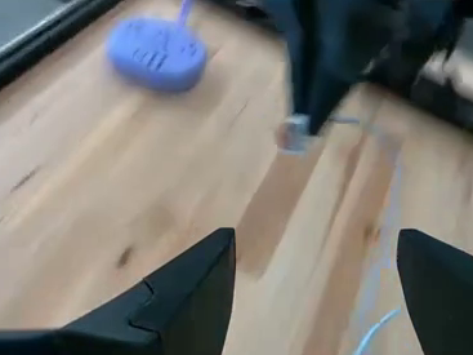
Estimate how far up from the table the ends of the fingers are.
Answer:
about 264 mm
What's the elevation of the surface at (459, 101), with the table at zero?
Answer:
about 27 mm
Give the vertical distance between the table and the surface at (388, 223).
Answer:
about 0 mm
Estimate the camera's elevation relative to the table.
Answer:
about 359 mm
